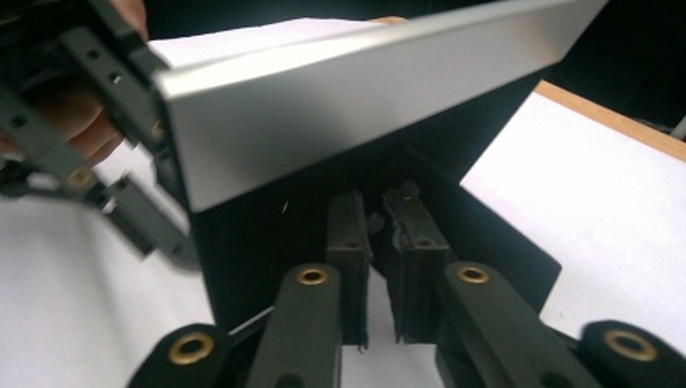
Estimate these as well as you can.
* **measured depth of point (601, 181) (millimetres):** 293
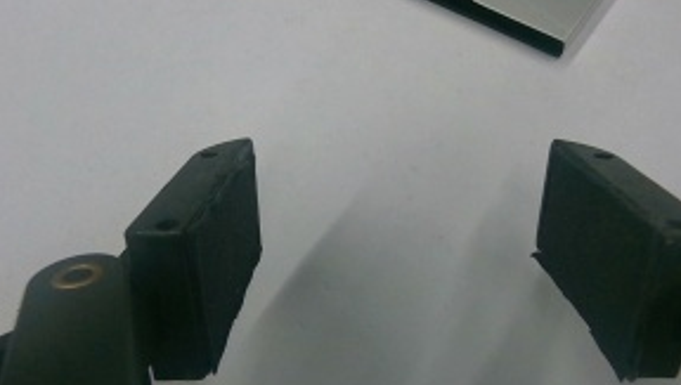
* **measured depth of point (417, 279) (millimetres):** 110
